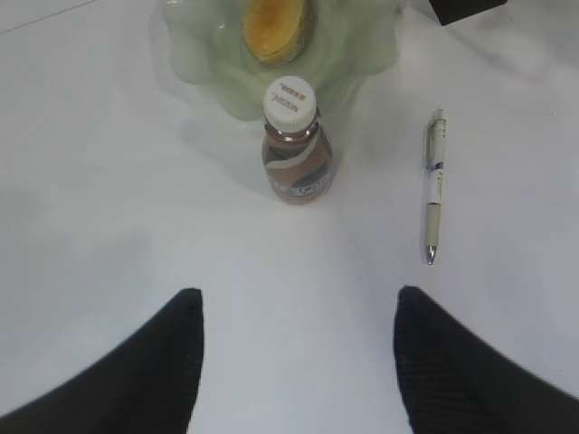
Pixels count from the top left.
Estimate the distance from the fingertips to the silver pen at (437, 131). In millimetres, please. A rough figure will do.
343 mm.
